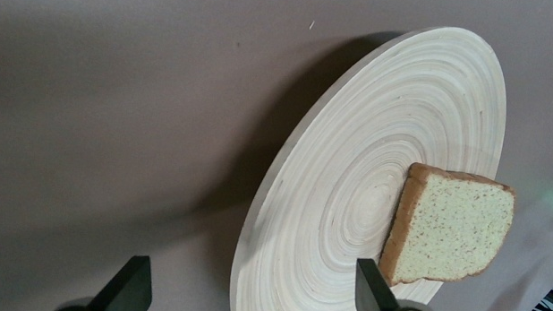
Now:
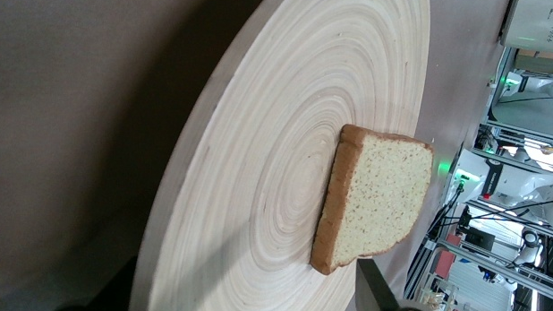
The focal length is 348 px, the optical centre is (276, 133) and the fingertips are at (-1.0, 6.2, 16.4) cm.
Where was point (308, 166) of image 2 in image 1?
[374, 194]
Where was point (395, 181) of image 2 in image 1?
[466, 217]
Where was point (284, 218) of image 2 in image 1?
[350, 232]
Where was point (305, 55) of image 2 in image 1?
[366, 115]
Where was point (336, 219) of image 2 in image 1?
[399, 241]
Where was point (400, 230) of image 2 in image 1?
[472, 264]
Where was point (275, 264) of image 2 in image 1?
[341, 267]
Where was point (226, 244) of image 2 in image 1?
[299, 242]
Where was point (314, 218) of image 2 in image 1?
[382, 237]
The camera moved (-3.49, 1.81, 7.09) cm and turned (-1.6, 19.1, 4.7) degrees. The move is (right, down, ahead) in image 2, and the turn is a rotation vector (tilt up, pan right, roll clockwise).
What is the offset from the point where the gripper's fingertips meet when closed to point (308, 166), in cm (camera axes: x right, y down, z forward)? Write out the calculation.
In image 1: (374, 194)
Lens distortion: small
Corrected for the turn = (374, 194) rotated by (1.6, -19.1, -4.7) degrees = (260, 179)
Shift in x = 260 - 308 = -48 px
Pixels from centre = 260 - 276 = -16 px
Depth = (focal length × move right - pixels from centre × move ahead) / shift = (348 × (-3.49) - (-16) × 7.09) / (-48) = (-1214.52 - (-113.44)) / (-48) = -1101.08 / (-48) = 22.9 cm
Right of the camera = (x - centre x) × depth / focal length = (308 - 276) × 22.9 / 348 = 2.1 cm
Down from the camera = (y - centre y) × depth / focal length = (166 - 133) × 22.9 / 348 = 2.2 cm
Offset = (right, down, depth) - fingertips = (2.1, 2.2, 22.9) - (-1.0, 6.2, 16.4) = (3.1, -4.0, 6.5) cm
Is that point where the fingertips would close? no
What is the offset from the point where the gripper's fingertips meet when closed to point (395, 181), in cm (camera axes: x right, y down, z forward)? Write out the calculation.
In image 1: (466, 217)
Lens distortion: small
Corrected for the turn = (466, 217) rotated by (1.6, -19.1, -4.7) degrees = (339, 188)
Shift in x = 339 - 395 = -56 px
Pixels from centre = 339 - 276 = 63 px
Depth = (focal length × move right - pixels from centre × move ahead) / shift = (348 × (-3.49) - 63 × 7.09) / (-56) = (-1214.52 - 446.67) / (-56) = -1661.19 / (-56) = 29.7 cm
Right of the camera = (x - centre x) × depth / focal length = (395 - 276) × 29.7 / 348 = 10.2 cm
Down from the camera = (y - centre y) × depth / focal length = (181 - 133) × 29.7 / 348 = 4.1 cm
Offset = (right, down, depth) - fingertips = (10.2, 4.1, 29.7) - (-1.0, 6.2, 16.4) = (11.2, -2.1, 13.3) cm
Is that point where the fingertips would close? no
